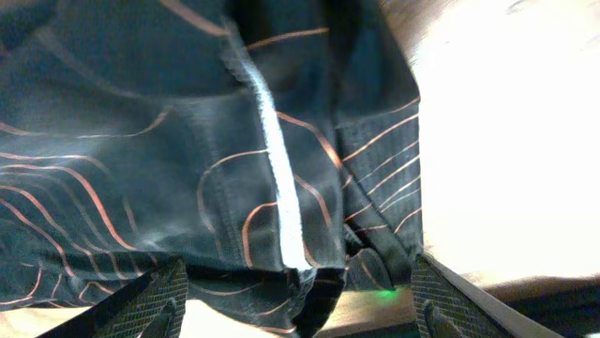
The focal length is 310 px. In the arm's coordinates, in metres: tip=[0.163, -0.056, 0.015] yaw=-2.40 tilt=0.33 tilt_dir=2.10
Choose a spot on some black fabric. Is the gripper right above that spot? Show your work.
Black fabric: at (138, 183)
Going straight down, the gripper lands at: (301, 228)
Error right in the image ≈ -0.063 m
Error up in the image ≈ 0.007 m
Image right, in the arm's axes = (cos(yaw), sin(yaw)) = (cos(-2.40), sin(-2.40)) = (-0.737, -0.675)
Image up, in the arm's axes = (-sin(yaw), cos(yaw)) = (0.675, -0.737)
Move = error right * image right + error up * image up = -0.063 * (-0.737, -0.675) + 0.007 * (0.675, -0.737) = (0.051, 0.037) m
New position = tip + move = (0.163, -0.056) + (0.051, 0.037) = (0.214, -0.019) m
Distance to move = sqrt(0.051^2 + 0.037^2) = 0.063 m
Lined up (within 0.02 m)? 0.063 >= 0.02, so no
